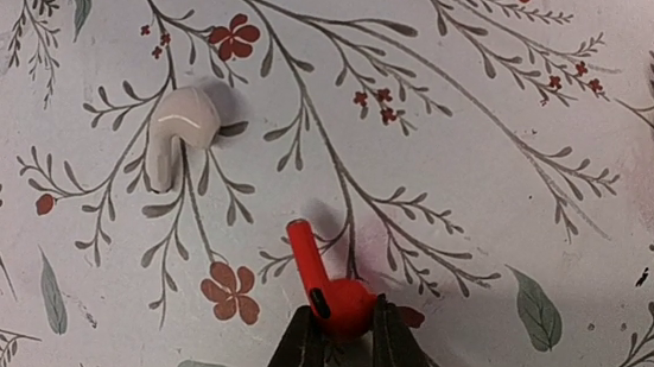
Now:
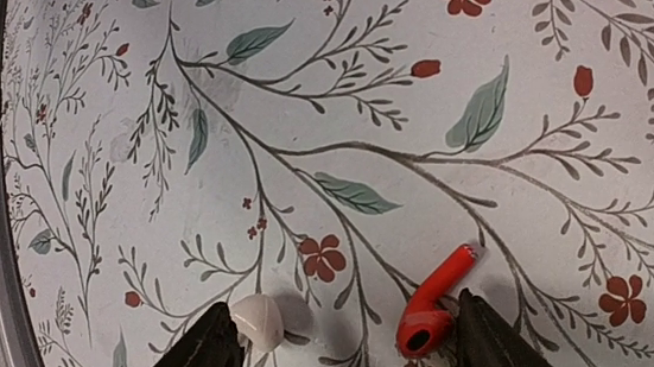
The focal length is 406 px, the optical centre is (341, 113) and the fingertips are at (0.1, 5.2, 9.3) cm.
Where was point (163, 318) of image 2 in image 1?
[83, 201]
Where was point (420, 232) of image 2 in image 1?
out of view
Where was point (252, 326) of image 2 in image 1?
[184, 118]
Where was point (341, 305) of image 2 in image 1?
[267, 71]
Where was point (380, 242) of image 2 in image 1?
[286, 0]
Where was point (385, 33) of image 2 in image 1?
out of view
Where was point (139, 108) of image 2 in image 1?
[13, 18]
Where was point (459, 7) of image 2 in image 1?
out of view
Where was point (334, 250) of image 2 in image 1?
[244, 25]
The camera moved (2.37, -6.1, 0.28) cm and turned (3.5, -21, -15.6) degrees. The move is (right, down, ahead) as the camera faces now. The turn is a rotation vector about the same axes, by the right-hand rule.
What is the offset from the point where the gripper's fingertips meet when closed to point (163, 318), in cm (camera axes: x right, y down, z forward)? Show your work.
Same point in image 1: (83, 201)
Lens distortion: too large to triangulate
Depth by eye ≈ 13.3 cm
Right of the camera ≈ -6.9 cm
Down from the camera ≈ 7.9 cm
Offset = (right, down, depth) − fingertips = (-6.9, 7.9, 13.3) − (0.1, 5.2, 9.3) = (-7.0, 2.7, 4.0) cm
Would closing now pinch that exact spot? no
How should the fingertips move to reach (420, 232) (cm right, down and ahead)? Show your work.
Same point in image 1: out of view, so can't triangulate
Depth by eye ≈ 10.9 cm
Right of the camera = (x − centre x) × depth ÷ focal length = (420 − 341) × 10.9 ÷ 406 = 2.1 cm
Down from the camera = (y − centre y) × depth ÷ focal length = (232 − 113) × 10.9 ÷ 406 = 3.2 cm
Offset = (right, down, depth) − fingertips = (2.1, 3.2, 10.9) − (0.1, 5.2, 9.3) = (2.0, -2.0, 1.6) cm
Would closing now pinch that exact spot? no
